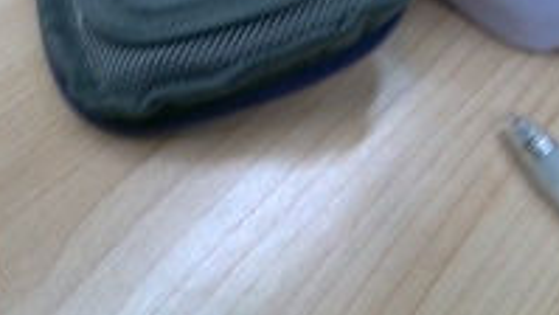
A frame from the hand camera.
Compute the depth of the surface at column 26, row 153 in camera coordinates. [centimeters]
Roughly 15.8 centimeters from the viewpoint.
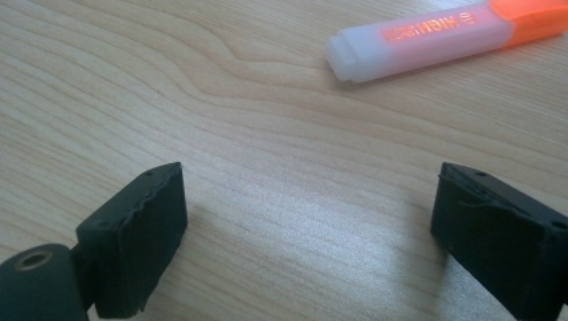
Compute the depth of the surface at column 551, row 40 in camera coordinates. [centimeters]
Roughly 14.2 centimeters from the viewpoint.
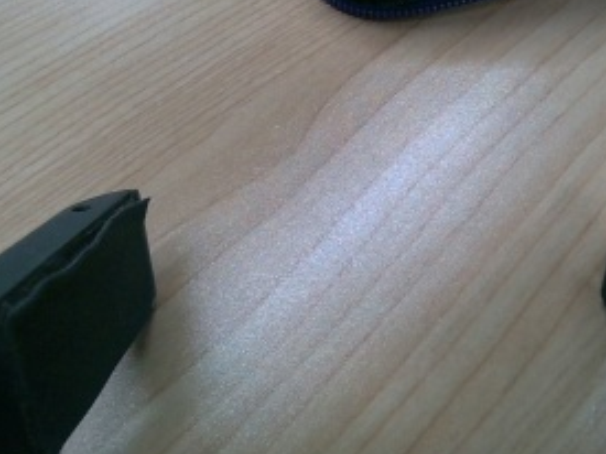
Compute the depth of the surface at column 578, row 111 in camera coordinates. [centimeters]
Roughly 10.9 centimeters from the viewpoint.
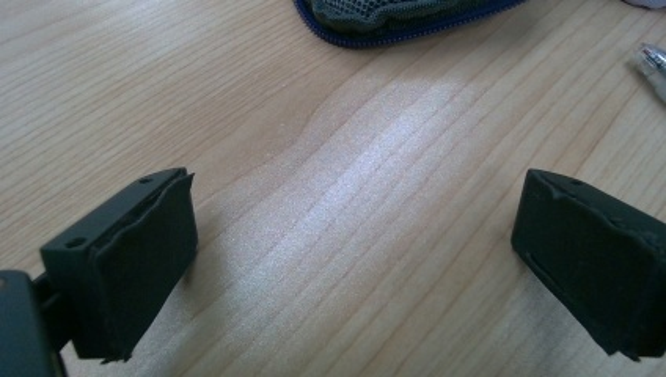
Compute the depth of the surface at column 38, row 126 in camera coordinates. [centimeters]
Roughly 11.2 centimeters from the viewpoint.
